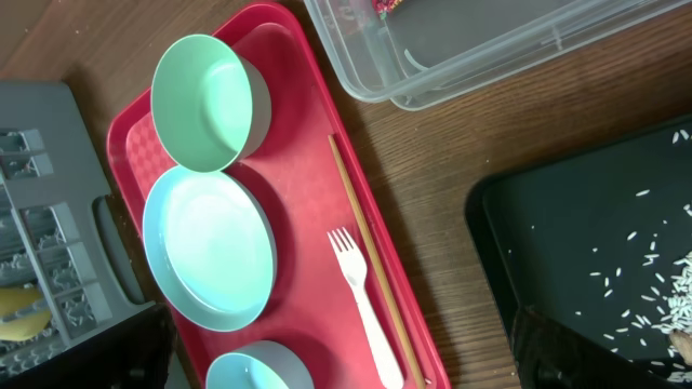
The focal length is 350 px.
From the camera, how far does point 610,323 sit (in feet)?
0.80

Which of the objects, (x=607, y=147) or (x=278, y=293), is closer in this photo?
(x=607, y=147)

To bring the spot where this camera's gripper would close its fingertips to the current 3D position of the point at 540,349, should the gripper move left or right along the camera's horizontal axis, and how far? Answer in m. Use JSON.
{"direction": "right", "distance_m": 0.046}

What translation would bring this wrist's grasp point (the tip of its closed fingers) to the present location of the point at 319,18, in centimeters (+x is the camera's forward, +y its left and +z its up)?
(9.2, 1.2, 12.8)

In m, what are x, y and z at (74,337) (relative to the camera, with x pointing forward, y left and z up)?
(0.380, 0.294, -0.158)

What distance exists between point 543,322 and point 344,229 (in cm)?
23.6

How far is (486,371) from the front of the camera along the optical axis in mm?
287

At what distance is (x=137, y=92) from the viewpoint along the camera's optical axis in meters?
0.41

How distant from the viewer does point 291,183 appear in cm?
33.3

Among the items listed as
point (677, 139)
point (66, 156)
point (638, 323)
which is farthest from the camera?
point (66, 156)

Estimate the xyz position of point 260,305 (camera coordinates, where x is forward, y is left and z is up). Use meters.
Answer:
(0.357, 0.084, -0.114)

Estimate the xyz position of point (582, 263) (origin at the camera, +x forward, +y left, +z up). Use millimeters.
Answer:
(244, -168, -49)

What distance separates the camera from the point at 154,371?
0.279 ft

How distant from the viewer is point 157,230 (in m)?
0.41

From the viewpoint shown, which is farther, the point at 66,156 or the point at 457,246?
the point at 66,156

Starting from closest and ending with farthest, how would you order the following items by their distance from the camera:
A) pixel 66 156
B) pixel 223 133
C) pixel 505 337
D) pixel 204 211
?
1. pixel 505 337
2. pixel 223 133
3. pixel 204 211
4. pixel 66 156

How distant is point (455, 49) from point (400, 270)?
175 mm

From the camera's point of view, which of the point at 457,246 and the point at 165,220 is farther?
the point at 165,220

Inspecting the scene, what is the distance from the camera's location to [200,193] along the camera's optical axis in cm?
37.9

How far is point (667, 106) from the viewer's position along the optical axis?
0.21m

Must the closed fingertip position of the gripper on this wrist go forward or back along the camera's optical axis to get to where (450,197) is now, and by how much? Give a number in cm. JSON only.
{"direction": "forward", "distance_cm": 18.2}

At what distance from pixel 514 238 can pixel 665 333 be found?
0.11 meters

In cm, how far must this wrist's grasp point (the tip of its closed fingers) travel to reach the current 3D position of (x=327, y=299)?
25.2

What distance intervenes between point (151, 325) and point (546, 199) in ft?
0.83

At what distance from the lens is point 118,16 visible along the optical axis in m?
0.40

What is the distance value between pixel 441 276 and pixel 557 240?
0.09 meters

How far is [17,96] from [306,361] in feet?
1.48
